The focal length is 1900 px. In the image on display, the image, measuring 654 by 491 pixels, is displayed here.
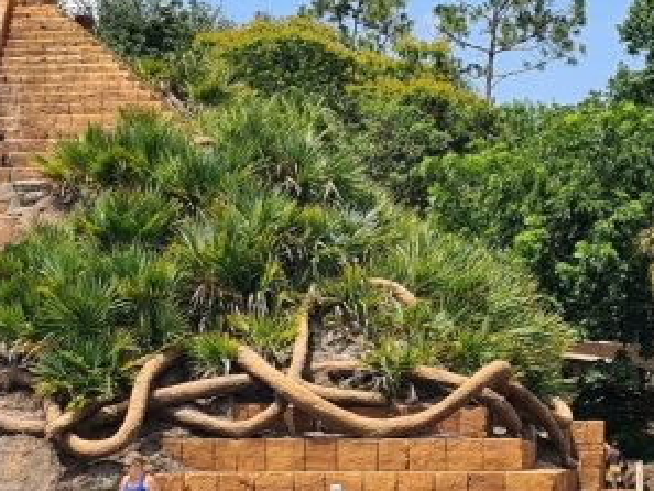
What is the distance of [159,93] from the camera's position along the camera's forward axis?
28013mm

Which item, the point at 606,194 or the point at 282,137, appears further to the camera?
the point at 606,194

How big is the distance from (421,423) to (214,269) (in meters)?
2.88

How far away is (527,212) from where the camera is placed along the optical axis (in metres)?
30.8

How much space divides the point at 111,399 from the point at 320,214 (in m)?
3.16

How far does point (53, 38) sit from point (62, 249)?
1048 cm

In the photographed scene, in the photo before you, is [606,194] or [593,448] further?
[606,194]

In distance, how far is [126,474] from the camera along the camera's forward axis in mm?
17344

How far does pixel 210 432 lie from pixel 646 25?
753 inches

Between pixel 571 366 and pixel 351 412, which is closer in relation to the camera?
pixel 351 412

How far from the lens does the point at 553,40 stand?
57.7 meters

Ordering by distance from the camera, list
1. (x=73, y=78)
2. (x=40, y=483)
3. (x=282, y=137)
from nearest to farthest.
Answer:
(x=40, y=483)
(x=282, y=137)
(x=73, y=78)

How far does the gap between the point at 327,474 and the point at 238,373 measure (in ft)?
4.84

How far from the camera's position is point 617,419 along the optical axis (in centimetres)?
2976

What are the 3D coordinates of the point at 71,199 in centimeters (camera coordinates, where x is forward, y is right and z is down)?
(2214, -298, -54)

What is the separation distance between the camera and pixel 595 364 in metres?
29.8

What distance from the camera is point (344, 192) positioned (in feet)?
69.5

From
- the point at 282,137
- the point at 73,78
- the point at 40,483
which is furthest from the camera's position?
the point at 73,78

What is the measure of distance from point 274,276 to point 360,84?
29644 mm

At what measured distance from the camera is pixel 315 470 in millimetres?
17627

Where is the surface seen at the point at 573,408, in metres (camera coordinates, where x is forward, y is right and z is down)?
(29.64, 3.85, 2.55)

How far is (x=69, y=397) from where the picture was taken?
18125 mm

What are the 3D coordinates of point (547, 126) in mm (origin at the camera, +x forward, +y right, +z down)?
(33656, 3894, -2100)
